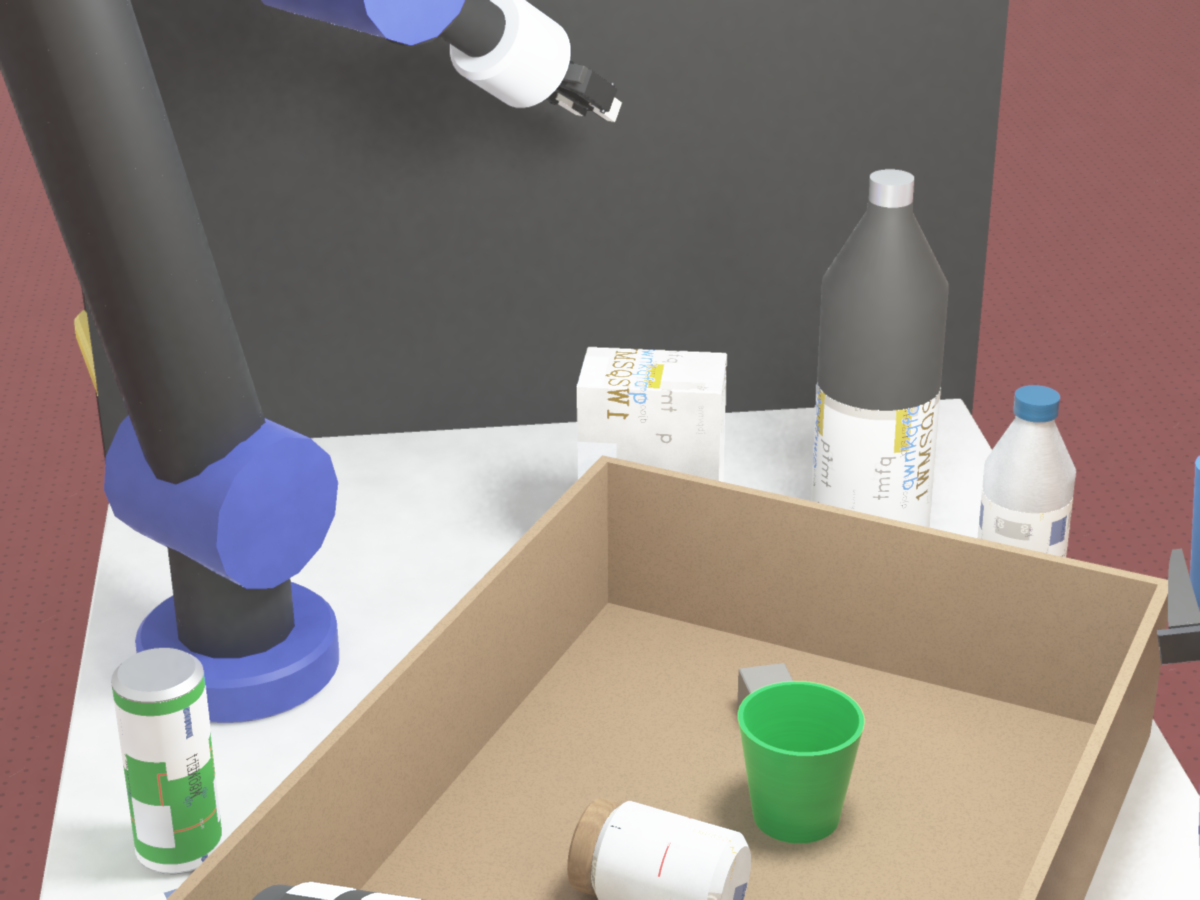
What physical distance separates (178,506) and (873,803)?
480 millimetres

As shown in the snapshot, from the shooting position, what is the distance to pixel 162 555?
158.7 centimetres

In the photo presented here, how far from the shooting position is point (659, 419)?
1.47 m

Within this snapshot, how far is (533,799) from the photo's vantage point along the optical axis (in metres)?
1.32

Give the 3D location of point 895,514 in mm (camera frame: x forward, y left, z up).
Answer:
(1495, -212, -46)

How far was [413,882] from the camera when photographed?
4.096ft

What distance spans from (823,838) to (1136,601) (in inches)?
10.00

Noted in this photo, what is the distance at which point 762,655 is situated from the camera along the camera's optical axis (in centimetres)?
145.8

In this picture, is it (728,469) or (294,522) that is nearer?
(294,522)

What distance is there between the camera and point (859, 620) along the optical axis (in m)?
1.43

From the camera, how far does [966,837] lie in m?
1.28

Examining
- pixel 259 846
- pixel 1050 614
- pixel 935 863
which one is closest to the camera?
pixel 259 846

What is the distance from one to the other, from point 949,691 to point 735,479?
32.8cm

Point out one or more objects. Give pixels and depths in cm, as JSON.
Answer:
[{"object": "bottle", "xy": [880, 362], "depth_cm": 143.6}, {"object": "jar", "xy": [655, 855], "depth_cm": 118.6}]

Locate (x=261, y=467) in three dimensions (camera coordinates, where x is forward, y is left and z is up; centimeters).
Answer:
(132.6, 21.5, -1.1)

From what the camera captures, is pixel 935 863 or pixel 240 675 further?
pixel 240 675

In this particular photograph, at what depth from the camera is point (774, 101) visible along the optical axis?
165.9 cm

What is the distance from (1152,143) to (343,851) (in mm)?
3525
